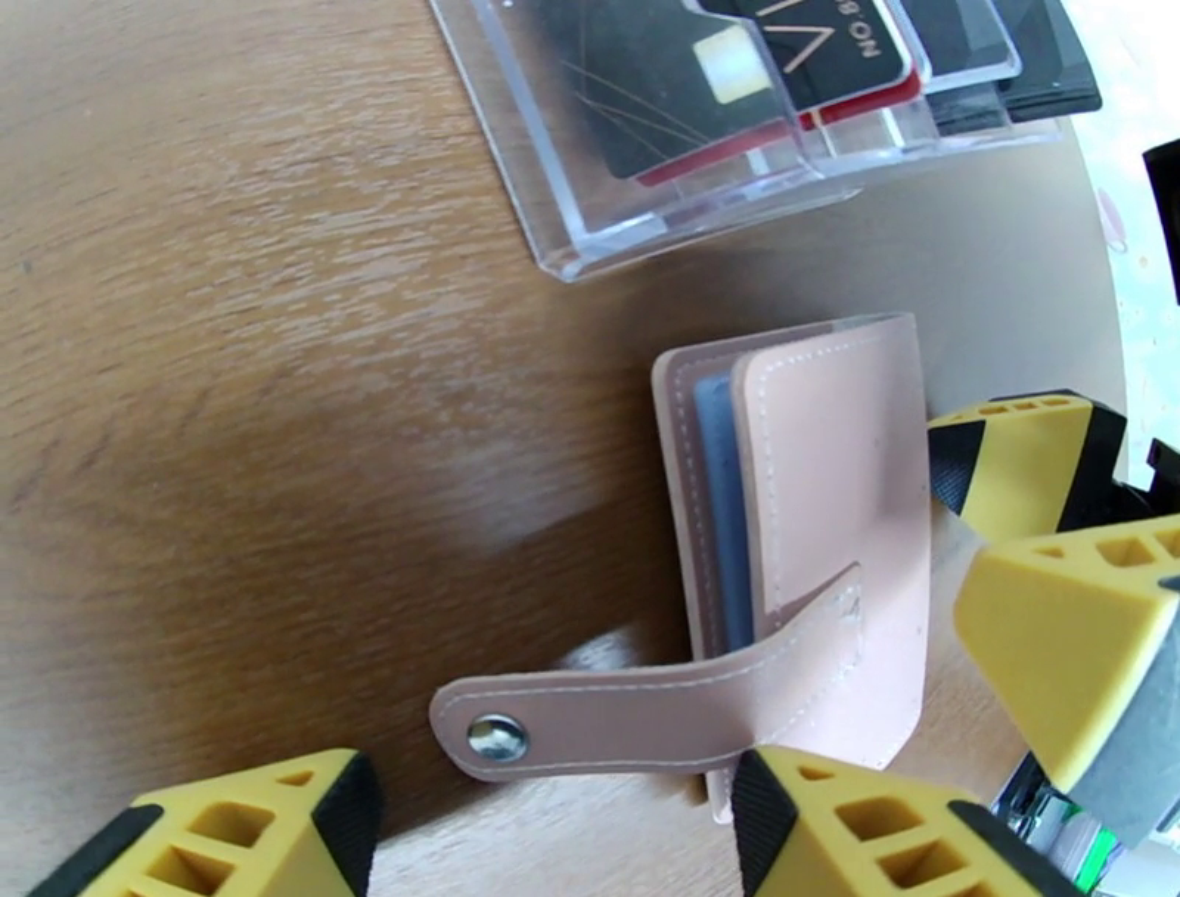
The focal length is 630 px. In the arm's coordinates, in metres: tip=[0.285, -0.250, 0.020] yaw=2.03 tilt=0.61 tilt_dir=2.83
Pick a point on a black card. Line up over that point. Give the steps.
Black card: at (838, 50)
Going straight down, the gripper lands at: (578, 768)
Gap right in the image ≈ 0.021 m
Gap up in the image ≈ 0.106 m
Image right, in the arm's axes = (cos(yaw), sin(yaw)) = (cos(2.03), sin(2.03)) = (-0.443, 0.896)
Image up, in the arm's axes = (-sin(yaw), cos(yaw)) = (-0.896, -0.443)
Move = gap right × image right + gap up × image up = 0.021 × (-0.443, 0.896) + 0.106 × (-0.896, -0.443) = (-0.104, -0.028) m
Goal = tip + move = (0.285, -0.250) + (-0.104, -0.028) = (0.181, -0.278) m
Distance to move = √((-0.104)² + (-0.028)²) = 0.108 m
Lined up before moving (within 0.02 m)? 0.108 ≥ 0.02, so no
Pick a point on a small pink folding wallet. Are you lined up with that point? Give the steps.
Small pink folding wallet: at (792, 431)
Going straight down, the gripper lands at: (578, 768)
Gap right in the image ≈ 0.033 m
Gap up in the image ≈ 0.053 m
Image right, in the arm's axes = (cos(yaw), sin(yaw)) = (cos(2.03), sin(2.03)) = (-0.443, 0.896)
Image up, in the arm's axes = (-sin(yaw), cos(yaw)) = (-0.896, -0.443)
Move = gap right × image right + gap up × image up = 0.033 × (-0.443, 0.896) + 0.053 × (-0.896, -0.443) = (-0.062, 0.006) m
Goal = tip + move = (0.285, -0.250) + (-0.062, 0.006) = (0.223, -0.244) m
Distance to move = √((-0.062)² + 0.006²) = 0.062 m
Lined up (within 0.02 m)? 0.062 ≥ 0.02, so no
